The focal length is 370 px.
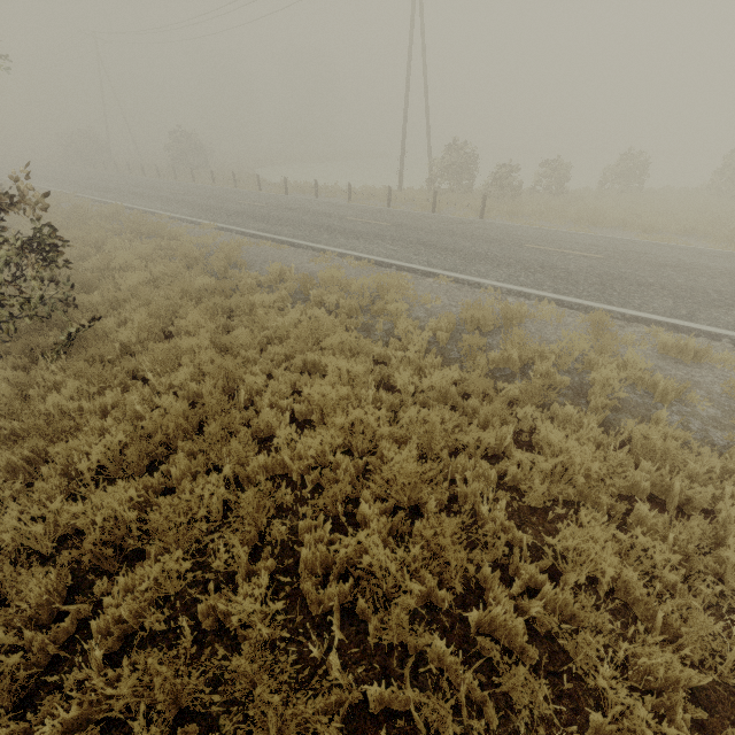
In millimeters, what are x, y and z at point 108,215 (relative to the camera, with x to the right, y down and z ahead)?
(-11748, -6903, 16672)

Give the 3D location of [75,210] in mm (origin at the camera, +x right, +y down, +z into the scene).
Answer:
(-13135, -7045, 16516)

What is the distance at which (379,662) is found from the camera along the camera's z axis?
9.67 ft

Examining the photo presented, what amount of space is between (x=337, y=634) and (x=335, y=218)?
1494 cm

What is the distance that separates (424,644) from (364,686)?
0.60 m

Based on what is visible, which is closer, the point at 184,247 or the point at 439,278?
the point at 439,278

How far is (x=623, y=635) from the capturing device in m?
3.10

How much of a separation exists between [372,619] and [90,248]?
13458 mm

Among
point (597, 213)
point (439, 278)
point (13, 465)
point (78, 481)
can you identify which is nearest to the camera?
point (78, 481)

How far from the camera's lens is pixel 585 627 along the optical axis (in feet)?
10.3

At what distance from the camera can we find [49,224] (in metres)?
6.38

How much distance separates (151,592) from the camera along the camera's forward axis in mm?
3199

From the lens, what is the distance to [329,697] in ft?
8.35

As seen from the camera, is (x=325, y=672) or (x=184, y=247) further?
(x=184, y=247)

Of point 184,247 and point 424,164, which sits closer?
point 184,247

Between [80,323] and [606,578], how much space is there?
28.0ft

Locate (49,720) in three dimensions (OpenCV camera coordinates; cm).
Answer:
(-209, 232, 242)

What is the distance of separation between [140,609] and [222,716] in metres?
1.08

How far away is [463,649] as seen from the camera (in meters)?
3.02

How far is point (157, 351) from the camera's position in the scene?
604 cm

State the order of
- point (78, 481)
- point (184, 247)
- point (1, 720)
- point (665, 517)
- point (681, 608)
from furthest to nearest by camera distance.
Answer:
point (184, 247) → point (78, 481) → point (665, 517) → point (681, 608) → point (1, 720)

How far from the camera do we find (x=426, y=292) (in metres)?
9.16

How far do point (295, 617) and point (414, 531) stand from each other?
1.28m
